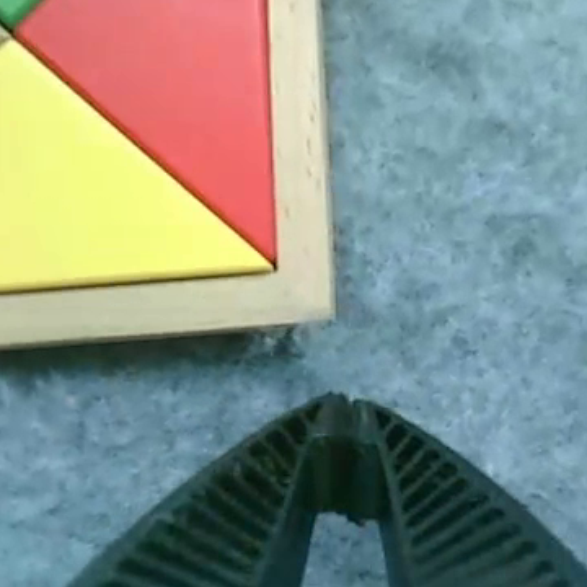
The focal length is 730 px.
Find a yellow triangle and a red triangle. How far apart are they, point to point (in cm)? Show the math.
Yellow triangle: pixel (18, 191), depth ~ 13.4 cm
Red triangle: pixel (152, 28), depth ~ 13.9 cm
Offset across the image ~ 3.9 cm
Depth offset = 13.9 - 13.4 = 0.5 cm
Straight-line distance = sqrt(offset across the image**2 + depth offset**2) = sqrt(3.9**2 + 0.5**2) = 3.9 cm
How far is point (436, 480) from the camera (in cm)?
10.3
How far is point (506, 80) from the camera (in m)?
0.143
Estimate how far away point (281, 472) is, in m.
0.106
